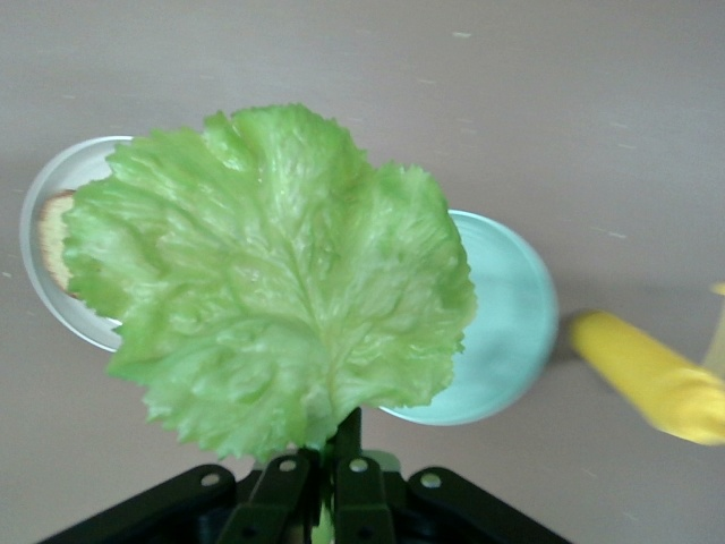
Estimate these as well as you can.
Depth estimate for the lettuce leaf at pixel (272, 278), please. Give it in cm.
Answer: 14.2 centimetres
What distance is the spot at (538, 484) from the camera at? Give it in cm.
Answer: 44.8 centimetres
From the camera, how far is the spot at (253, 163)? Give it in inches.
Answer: 5.4 inches
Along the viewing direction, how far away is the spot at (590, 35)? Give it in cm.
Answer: 36.1 centimetres
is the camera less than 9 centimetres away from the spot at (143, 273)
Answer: no
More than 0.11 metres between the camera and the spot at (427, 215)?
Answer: yes
